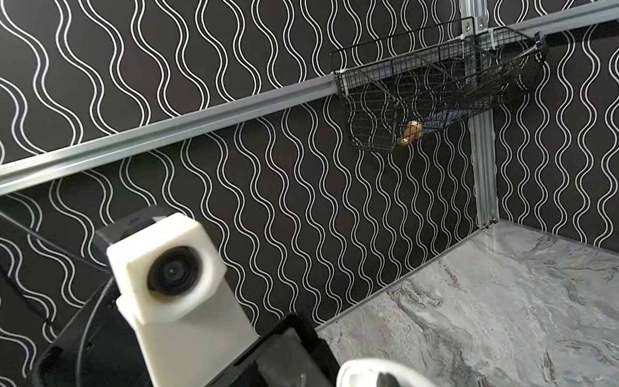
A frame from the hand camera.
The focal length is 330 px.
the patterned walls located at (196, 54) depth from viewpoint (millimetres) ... 492
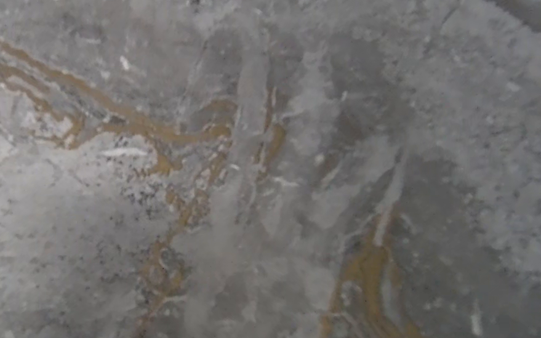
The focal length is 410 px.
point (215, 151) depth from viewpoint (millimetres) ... 101
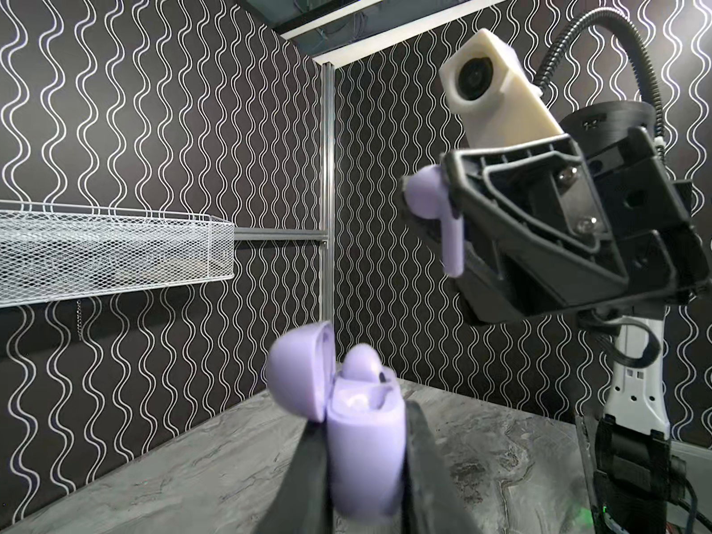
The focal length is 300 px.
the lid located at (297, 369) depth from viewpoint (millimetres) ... 77
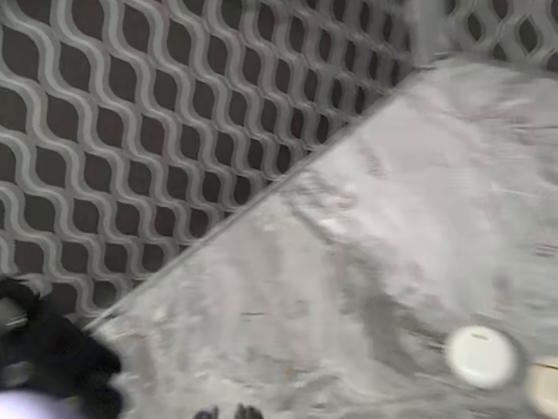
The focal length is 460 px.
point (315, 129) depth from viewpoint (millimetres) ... 739
